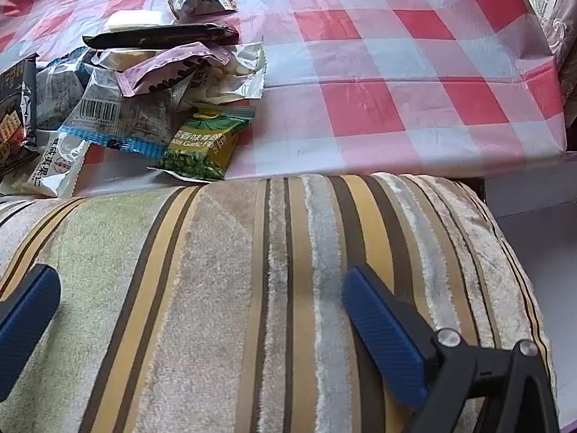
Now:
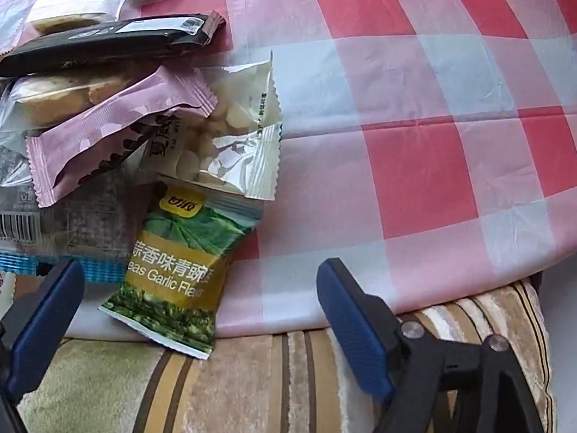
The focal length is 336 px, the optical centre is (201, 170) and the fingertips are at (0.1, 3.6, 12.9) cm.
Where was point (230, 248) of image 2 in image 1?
[236, 129]
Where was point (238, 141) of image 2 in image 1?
[241, 78]
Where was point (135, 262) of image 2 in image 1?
[176, 139]
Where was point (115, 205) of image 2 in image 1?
[165, 113]
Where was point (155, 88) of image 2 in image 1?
[197, 46]
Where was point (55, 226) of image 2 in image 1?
[129, 113]
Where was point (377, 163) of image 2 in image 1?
[329, 99]
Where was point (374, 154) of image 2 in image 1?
[327, 95]
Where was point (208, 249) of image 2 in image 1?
[222, 128]
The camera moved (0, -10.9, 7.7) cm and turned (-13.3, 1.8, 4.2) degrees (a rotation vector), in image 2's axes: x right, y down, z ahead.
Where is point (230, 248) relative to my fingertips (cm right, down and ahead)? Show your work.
Same point in image 1: (236, 129)
Lens distortion: small
With the camera's turn undone = (236, 129) rotated by (13.3, -1.8, -4.2) degrees = (221, 44)
Parallax in y = 44 - 248 = -204 px
Pixels from centre = 44 - 170 = -126 px
Depth = (focal length * move down - pixels from centre * move ahead) / parallax = (336 * (-10.9) - (-126) * 7.7) / (-204) = (-3662.4 - (-970.2)) / (-204) = -2692.2 / (-204) = 13.2 cm
Right of the camera = (x - centre x) * depth / focal length = (230 - 201) * 13.2 / 336 = 1.1 cm
Down from the camera = (y - centre y) * depth / focal length = (248 - 170) * 13.2 / 336 = 3.1 cm
Offset = (right, down, depth) - fingertips = (1.1, 3.1, 13.2) - (0.1, 3.6, 12.9) = (1.0, -0.5, 0.3) cm
Would closing now pinch that exact spot? yes
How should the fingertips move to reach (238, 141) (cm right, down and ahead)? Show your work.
Same point in image 1: (241, 78)
Lens distortion: small
With the camera's turn undone = (241, 78) rotated by (13.3, -1.8, -4.2) degrees = (223, -15)
Parallax in y = -15 - 141 = -156 px
Pixels from centre = -15 - 170 = -185 px
Depth = (focal length * move down - pixels from centre * move ahead) / parallax = (336 * (-10.9) - (-185) * 7.7) / (-156) = (-3662.4 - (-1424.5)) / (-156) = -2237.9 / (-156) = 14.3 cm
Right of the camera = (x - centre x) * depth / focal length = (238 - 201) * 14.3 / 336 = 1.6 cm
Down from the camera = (y - centre y) * depth / focal length = (141 - 170) * 14.3 / 336 = -1.2 cm
Offset = (right, down, depth) - fingertips = (1.6, -1.2, 14.3) - (0.1, 3.6, 12.9) = (1.5, -4.8, 1.4) cm
Would closing now pinch that exact spot? no
